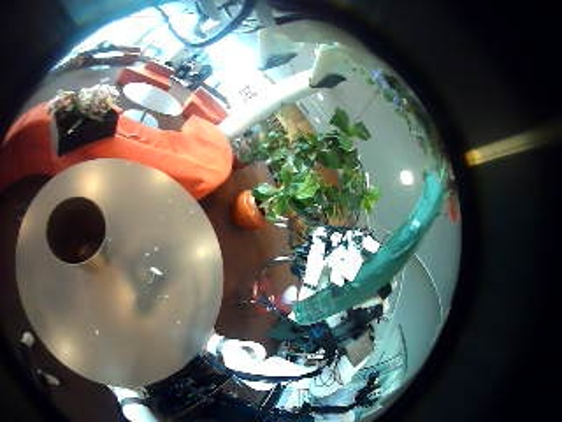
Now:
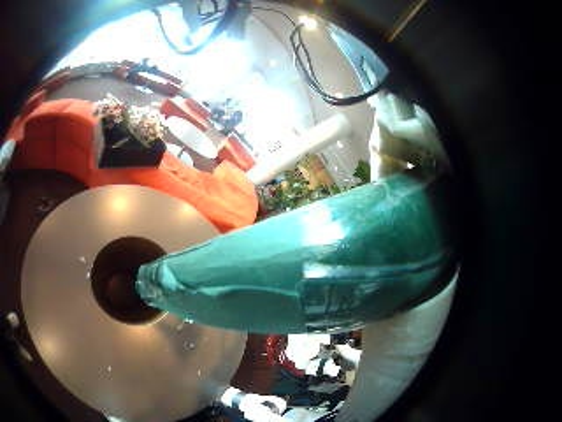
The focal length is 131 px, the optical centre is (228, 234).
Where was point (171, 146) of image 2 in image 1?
[130, 112]
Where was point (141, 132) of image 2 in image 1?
[93, 110]
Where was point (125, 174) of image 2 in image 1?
[83, 153]
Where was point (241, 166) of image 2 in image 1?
[212, 119]
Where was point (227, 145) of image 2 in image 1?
[194, 100]
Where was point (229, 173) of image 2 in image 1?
[197, 128]
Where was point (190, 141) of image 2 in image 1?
[152, 103]
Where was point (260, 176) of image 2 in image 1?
[234, 128]
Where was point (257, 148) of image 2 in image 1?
[230, 99]
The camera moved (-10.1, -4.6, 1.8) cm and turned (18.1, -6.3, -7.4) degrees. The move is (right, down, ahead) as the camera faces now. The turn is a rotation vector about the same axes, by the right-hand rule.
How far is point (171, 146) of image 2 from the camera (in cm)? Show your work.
Same point in image 1: (130, 112)
Lens distortion: too large to triangulate
Depth ≈ 184.6 cm
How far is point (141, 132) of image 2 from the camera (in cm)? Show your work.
Same point in image 1: (93, 110)
Lens distortion: too large to triangulate
Depth ≈ 57.3 cm
